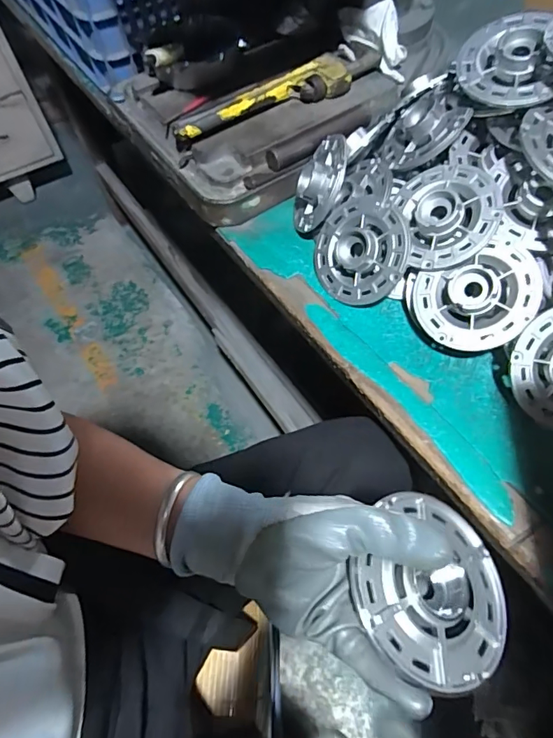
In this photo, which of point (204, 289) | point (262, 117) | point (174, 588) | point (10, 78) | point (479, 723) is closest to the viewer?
point (174, 588)

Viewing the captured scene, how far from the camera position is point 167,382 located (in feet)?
4.262

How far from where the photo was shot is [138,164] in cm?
163.6

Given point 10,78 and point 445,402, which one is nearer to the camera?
point 445,402

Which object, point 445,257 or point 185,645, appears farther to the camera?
point 445,257

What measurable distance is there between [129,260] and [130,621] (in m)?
1.320

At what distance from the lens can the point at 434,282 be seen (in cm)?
47.2

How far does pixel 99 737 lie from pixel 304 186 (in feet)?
1.796

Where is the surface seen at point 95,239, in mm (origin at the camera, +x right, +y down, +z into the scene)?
(-610, -436, 1606)

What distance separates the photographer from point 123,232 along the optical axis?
1612 millimetres

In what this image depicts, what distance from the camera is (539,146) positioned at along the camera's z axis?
43.1cm

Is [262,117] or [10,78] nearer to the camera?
[262,117]

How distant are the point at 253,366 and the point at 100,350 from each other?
0.536 m

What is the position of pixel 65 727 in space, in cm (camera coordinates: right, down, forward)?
(-12.9, 21.9, 29.2)

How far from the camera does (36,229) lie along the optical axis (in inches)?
65.05

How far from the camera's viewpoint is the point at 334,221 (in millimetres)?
523

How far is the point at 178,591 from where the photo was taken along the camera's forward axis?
42.2cm

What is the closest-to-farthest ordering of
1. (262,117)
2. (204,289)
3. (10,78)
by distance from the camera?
(262,117) → (204,289) → (10,78)

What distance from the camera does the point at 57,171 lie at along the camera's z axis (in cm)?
173.8

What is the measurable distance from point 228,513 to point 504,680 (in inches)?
27.45

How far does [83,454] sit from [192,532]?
0.104 metres

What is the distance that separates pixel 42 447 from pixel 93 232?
1546mm

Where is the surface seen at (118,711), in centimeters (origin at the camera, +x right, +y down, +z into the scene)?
(-12.2, 26.5, 36.9)
